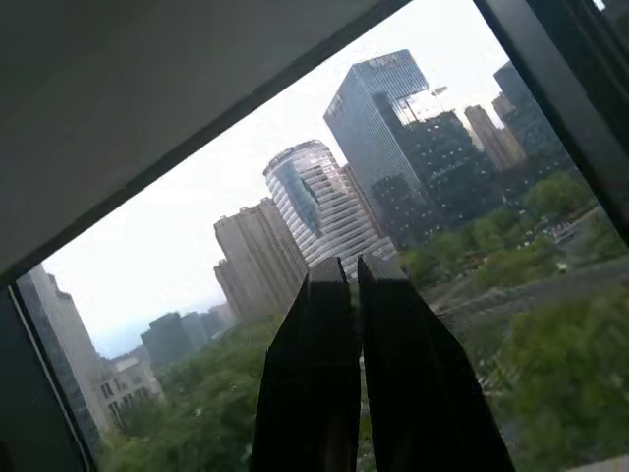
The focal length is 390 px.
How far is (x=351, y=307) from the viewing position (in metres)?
0.077

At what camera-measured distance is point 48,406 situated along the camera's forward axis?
1.027m

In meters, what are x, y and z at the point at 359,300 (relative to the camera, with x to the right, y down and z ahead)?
(0.009, 0.013, 0.080)

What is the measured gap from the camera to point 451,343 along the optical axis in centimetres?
6.9

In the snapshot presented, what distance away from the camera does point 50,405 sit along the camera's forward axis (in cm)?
101.4

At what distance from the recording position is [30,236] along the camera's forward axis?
833 millimetres

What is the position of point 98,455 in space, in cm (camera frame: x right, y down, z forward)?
(-54.0, 55.0, 97.0)

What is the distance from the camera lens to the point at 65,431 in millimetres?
1011

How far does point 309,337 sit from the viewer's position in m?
0.069

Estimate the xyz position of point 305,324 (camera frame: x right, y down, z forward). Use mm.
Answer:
(-2, 16, 72)

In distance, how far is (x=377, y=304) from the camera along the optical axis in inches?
2.98

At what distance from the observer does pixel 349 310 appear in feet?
0.248

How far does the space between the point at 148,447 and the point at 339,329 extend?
1.050 meters
